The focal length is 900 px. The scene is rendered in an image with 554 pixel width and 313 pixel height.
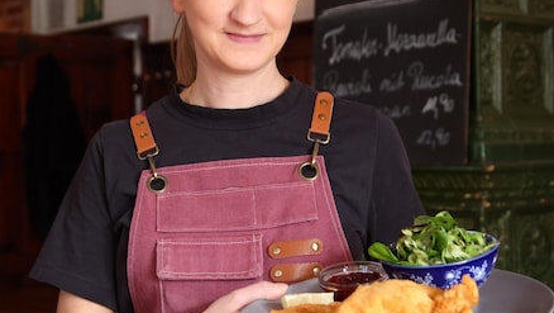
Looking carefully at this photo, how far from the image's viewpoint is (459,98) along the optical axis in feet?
9.78

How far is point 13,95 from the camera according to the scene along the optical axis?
18.4 feet

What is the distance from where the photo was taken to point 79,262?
1.45 m

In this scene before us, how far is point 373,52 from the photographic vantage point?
3.34 m

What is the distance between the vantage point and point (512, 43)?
3.04 meters

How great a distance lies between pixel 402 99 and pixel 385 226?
1.81 meters

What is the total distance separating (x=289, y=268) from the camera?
1.43 meters

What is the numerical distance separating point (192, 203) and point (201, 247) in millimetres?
76

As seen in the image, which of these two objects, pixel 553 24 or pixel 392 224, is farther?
pixel 553 24

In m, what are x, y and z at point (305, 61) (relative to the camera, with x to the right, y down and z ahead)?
(0.14, -0.48, 4.53)

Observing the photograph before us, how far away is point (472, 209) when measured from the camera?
113 inches

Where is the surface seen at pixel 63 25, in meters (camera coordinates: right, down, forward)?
(-1.52, -0.93, 6.39)

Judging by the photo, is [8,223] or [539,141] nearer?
[539,141]

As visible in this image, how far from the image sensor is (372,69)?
335 cm

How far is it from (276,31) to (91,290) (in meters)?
0.51

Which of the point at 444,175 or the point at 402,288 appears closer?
the point at 402,288

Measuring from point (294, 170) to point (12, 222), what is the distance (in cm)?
453

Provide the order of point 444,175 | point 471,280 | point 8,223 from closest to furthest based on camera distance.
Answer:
point 471,280 < point 444,175 < point 8,223

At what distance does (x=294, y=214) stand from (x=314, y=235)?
0.05m

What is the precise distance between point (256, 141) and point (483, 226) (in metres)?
1.56

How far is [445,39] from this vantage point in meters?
3.03

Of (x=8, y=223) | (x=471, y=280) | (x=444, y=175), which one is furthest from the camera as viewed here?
(x=8, y=223)

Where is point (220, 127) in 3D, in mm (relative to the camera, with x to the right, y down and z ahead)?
(-93, -48, 1482)
